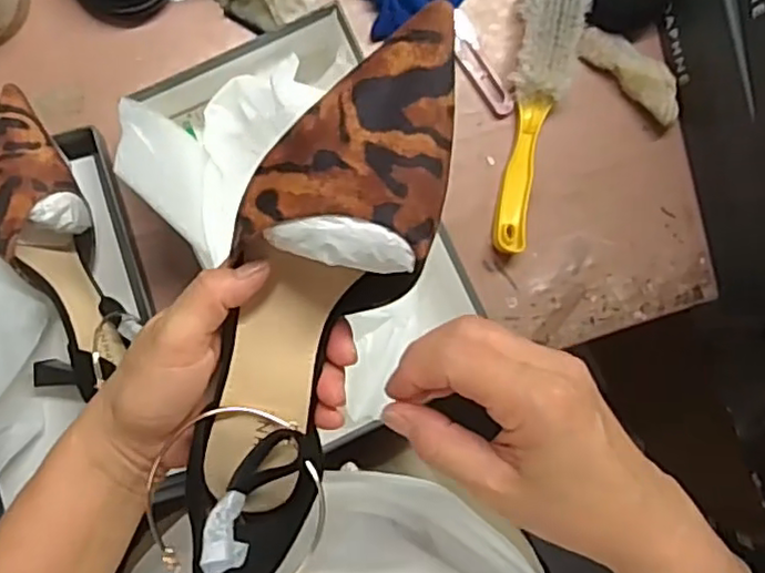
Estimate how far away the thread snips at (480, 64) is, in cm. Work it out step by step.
Edge pixels: (454, 11), (511, 116)
Physical size ≈ 10.3 cm
Size in pixels = √((511 − 454)² + (116 − 11)²) = 119 px
Focal length ≈ 710 px
Distance = focal length × physical size ÷ size in pixels = 710 × 10.3 ÷ 119 = 61.5 cm
